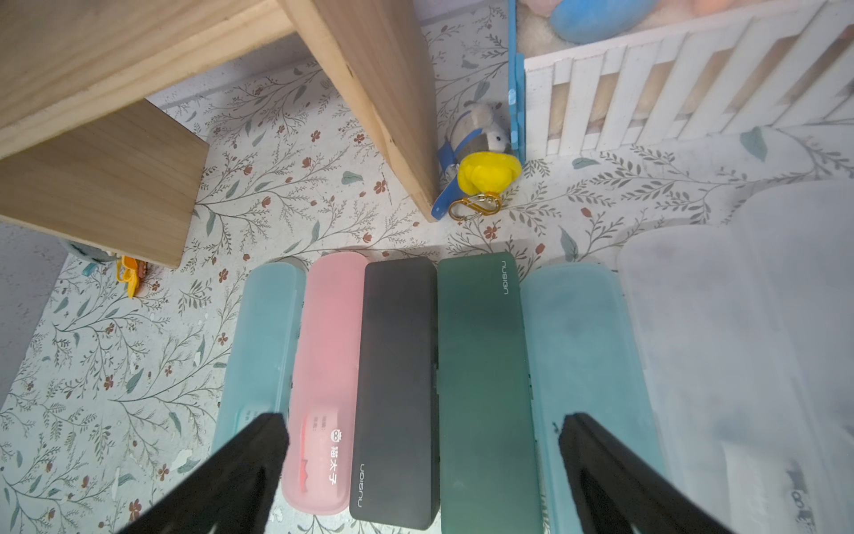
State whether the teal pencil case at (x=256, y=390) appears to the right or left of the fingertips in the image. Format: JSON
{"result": "left"}
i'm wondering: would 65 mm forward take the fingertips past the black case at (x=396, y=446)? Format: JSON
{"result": false}
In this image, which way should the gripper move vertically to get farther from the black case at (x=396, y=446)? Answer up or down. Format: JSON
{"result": "up"}
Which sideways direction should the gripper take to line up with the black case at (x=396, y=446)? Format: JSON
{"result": "left"}
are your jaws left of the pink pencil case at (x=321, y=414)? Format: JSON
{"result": false}
